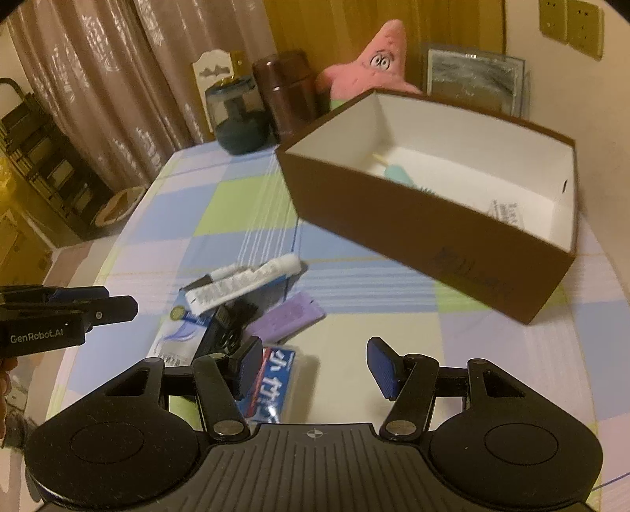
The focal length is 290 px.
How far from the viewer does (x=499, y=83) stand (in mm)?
395

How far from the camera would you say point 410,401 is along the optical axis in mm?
69

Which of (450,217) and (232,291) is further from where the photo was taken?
(232,291)

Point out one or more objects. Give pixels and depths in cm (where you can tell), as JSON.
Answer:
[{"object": "blue packet", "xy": [275, 382], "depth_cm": 24.6}, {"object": "teal brush", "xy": [397, 175]}, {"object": "brown box", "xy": [432, 228], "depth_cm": 25.7}]

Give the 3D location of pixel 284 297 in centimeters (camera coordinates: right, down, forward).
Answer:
(-3.3, 2.8, 34.7)

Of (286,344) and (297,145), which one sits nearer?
(286,344)

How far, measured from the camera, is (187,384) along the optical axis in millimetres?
83

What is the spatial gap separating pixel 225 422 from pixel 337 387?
0.23 metres

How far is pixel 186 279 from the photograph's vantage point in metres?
0.40

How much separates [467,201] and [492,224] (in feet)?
0.66

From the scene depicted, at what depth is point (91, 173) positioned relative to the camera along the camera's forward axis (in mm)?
1666

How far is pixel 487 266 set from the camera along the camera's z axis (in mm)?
239

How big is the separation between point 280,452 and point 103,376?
0.40 meters

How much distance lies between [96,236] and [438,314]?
2.04 meters

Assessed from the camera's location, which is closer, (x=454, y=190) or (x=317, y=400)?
(x=317, y=400)

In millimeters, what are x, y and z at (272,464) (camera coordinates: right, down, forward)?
(-8, 36, 47)

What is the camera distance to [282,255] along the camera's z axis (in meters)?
0.39

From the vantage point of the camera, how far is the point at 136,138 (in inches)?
57.68
